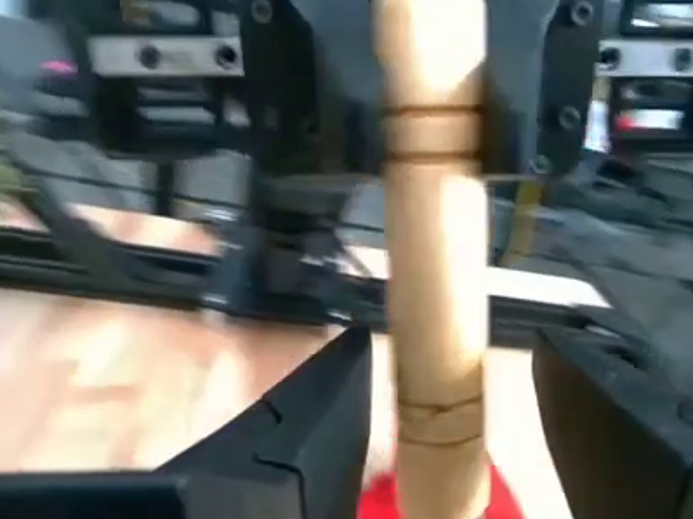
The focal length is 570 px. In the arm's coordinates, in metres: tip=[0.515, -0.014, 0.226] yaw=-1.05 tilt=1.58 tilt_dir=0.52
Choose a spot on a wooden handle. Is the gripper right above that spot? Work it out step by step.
Wooden handle: at (429, 9)
Spot straight below the gripper: (463, 344)
Error right in the image ≈ -0.019 m
Error up in the image ≈ 0.001 m
Image right, in the arm's axes = (cos(yaw), sin(yaw)) = (cos(-1.05), sin(-1.05)) = (0.498, -0.867)
Image up, in the arm's axes = (-sin(yaw), cos(yaw)) = (0.867, 0.498)
Move = error right × image right + error up × image up = -0.019 × (0.498, -0.867) + 0.001 × (0.867, 0.498) = (-0.009, 0.017) m
New position = tip + move = (0.515, -0.014) + (-0.009, 0.017) = (0.506, 0.003) m
Length of the move = √((-0.009)² + 0.017²) = 0.019 m
Lined up (within 0.02 m)? 0.019 < 0.02, so yes
